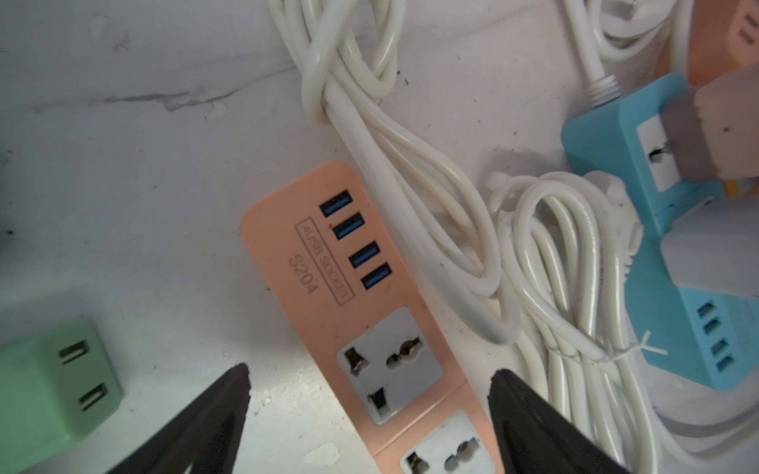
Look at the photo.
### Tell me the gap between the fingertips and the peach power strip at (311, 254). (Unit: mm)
49 millimetres

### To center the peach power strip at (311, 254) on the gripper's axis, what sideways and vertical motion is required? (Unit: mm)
left by 24 millimetres, up by 35 millimetres

